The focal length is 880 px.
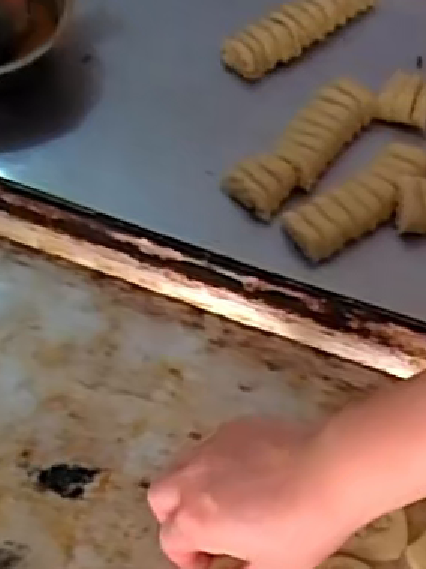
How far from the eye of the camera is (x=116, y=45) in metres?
0.81

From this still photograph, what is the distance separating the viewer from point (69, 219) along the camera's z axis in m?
0.62

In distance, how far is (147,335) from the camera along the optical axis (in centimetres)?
61.8

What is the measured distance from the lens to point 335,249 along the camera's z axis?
667 millimetres

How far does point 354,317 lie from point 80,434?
19.5 centimetres

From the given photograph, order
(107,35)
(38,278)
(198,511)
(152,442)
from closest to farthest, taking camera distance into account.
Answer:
(198,511) < (152,442) < (38,278) < (107,35)

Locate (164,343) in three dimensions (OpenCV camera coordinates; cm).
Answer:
(-3.4, 4.1, 61.3)

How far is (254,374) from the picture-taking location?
59.5 cm

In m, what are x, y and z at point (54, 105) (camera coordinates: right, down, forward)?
(-0.135, -0.152, 0.788)

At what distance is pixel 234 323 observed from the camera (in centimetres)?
61.6

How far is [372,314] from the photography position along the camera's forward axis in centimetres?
56.4

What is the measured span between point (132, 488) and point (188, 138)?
0.32 m

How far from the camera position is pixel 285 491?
43.2 centimetres

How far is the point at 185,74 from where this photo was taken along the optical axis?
0.81 m

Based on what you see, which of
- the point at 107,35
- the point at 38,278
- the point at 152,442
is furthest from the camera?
the point at 107,35

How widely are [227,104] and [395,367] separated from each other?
1.000ft

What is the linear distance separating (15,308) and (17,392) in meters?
0.07

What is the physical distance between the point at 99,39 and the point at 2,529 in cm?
44.8

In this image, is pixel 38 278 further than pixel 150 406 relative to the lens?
Yes

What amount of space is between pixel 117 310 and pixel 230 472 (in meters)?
0.20

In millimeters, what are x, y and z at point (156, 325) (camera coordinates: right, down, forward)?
(-39, 29, 622)

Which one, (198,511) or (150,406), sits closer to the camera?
(198,511)
